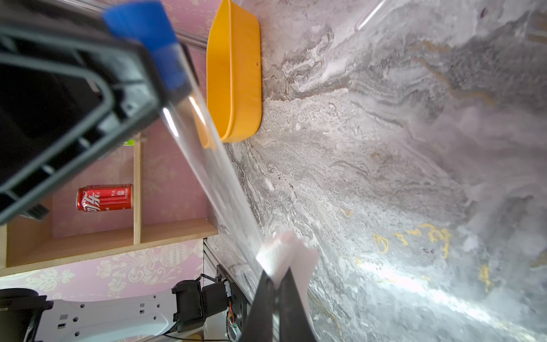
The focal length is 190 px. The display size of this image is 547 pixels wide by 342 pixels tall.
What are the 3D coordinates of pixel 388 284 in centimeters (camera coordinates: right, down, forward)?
(10.2, 9.6, 17.0)

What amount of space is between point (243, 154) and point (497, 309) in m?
0.399

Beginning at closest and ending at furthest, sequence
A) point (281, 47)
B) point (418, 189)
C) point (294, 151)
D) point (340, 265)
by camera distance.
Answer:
point (418, 189)
point (340, 265)
point (294, 151)
point (281, 47)

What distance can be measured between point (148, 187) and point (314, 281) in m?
0.657

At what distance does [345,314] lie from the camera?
8.22 inches

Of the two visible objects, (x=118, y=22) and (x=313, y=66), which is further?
(x=313, y=66)

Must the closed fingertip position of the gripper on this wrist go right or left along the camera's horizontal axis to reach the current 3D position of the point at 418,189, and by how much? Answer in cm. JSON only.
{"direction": "right", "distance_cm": 11.4}

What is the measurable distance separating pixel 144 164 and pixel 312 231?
660 mm

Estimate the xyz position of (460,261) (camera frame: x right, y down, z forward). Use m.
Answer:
(0.127, 0.059, 0.131)

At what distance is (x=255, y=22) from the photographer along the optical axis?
357 millimetres

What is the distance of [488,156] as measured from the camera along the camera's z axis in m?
0.120

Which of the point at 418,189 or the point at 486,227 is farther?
the point at 418,189

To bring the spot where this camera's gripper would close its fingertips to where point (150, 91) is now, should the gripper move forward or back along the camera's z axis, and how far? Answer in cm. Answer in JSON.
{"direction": "back", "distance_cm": 4.1}

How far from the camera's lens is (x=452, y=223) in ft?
0.439

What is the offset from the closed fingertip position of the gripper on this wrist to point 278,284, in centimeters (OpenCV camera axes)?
(0.1, -0.5, -1.4)

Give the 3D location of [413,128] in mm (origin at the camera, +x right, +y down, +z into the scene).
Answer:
(112, -29, 154)

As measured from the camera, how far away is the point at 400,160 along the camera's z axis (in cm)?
16.2

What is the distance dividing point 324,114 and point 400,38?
3.75 inches

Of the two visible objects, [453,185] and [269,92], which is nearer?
[453,185]

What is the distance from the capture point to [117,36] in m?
0.050

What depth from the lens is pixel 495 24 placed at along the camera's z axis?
117 millimetres

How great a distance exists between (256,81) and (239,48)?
5.6 cm

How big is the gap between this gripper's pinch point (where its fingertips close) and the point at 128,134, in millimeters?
84

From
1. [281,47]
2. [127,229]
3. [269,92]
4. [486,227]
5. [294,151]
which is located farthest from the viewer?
[127,229]

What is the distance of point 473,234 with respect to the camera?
12.5 centimetres

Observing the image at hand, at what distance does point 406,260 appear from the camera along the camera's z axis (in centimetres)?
15.8

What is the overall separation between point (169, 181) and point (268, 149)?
1.739 ft
